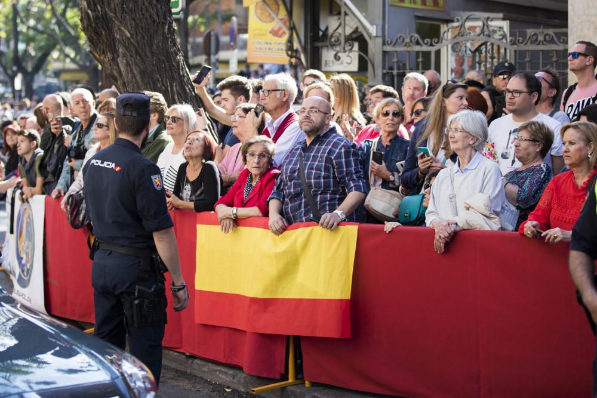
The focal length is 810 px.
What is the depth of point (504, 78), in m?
8.508
